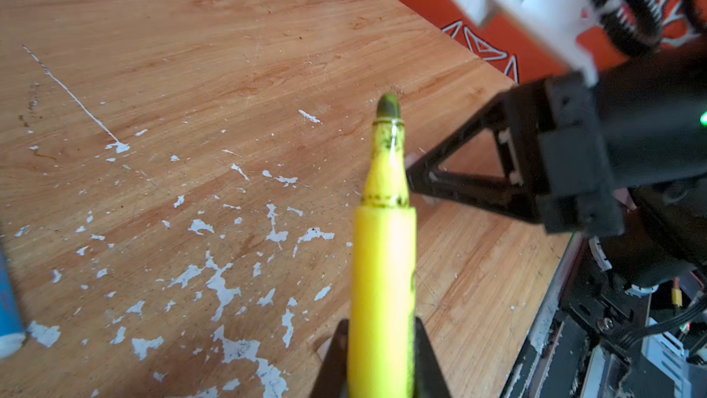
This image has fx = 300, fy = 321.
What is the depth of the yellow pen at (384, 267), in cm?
6.4
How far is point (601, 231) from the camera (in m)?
0.13
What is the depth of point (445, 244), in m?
0.29
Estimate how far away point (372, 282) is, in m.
0.06
